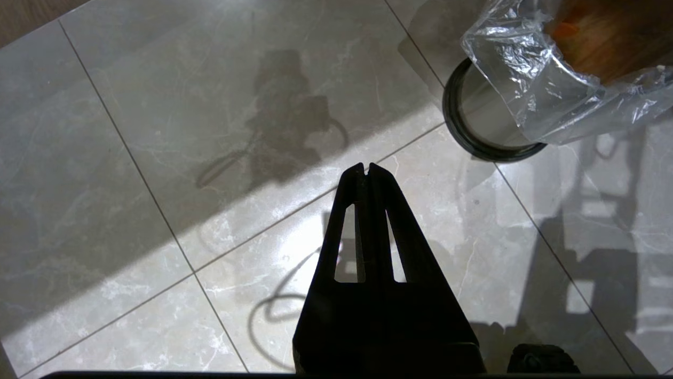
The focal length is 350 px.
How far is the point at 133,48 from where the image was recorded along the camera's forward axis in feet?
2.443

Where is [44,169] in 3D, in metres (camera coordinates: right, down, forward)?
(-0.605, -0.042, 0.713)

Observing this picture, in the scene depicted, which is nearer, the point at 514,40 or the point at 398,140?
the point at 514,40

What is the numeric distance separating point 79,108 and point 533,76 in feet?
2.744

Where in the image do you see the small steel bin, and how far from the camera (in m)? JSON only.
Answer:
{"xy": [488, 125], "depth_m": 0.624}

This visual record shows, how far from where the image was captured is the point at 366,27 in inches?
29.48

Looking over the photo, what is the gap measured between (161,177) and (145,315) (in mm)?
274

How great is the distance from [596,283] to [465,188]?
1.020 ft

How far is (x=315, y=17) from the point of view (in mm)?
754

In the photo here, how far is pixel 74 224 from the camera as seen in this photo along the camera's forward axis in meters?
0.698

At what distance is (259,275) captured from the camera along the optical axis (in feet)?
2.229

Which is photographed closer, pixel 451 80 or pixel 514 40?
pixel 514 40

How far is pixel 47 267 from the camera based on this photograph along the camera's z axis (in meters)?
0.689

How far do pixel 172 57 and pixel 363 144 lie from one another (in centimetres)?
44.8

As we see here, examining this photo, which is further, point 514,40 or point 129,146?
point 129,146

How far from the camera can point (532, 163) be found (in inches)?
27.62

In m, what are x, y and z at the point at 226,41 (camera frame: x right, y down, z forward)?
(-0.237, -0.317, 0.747)

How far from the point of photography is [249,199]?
2.293ft
